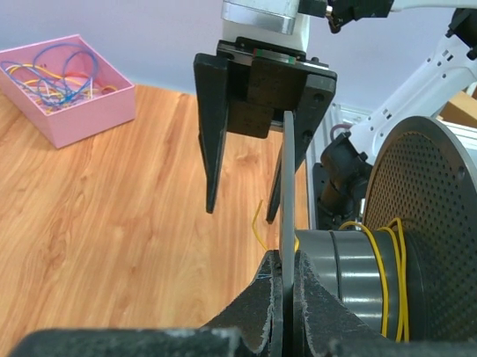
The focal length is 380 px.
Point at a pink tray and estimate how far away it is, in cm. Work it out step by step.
Location: (69, 125)
Edge pixels: (15, 104), (113, 68)
Span in pixels = sqrt((113 - 15)^2 + (104 - 68)^2) = 104 px
Actual span ≈ 16.7 cm
Depth = focal length * actual span / span in pixels = 380 * 16.7 / 104 = 61.0 cm
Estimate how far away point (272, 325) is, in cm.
8.1
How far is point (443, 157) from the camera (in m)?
0.148
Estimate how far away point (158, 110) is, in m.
0.732
